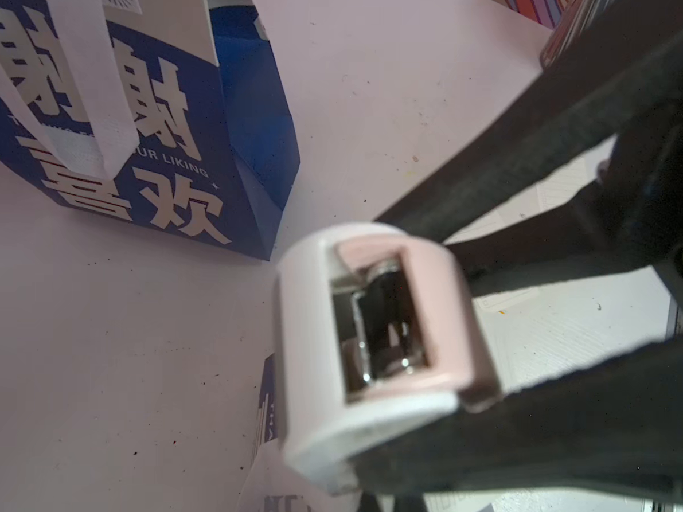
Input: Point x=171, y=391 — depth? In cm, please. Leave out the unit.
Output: 33.3
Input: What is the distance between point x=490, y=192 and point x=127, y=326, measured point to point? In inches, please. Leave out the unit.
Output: 14.3
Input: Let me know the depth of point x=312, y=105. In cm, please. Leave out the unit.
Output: 46.4
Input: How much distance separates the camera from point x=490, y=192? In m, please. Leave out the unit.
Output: 0.064
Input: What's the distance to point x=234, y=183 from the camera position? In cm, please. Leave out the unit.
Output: 28.0
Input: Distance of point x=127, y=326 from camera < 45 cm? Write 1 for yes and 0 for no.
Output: 1
